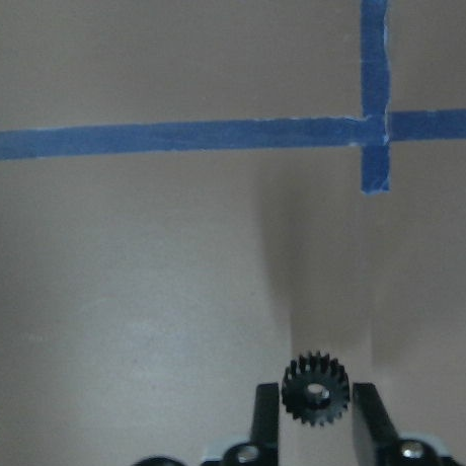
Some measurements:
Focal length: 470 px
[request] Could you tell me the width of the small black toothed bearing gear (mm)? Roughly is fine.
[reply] 22
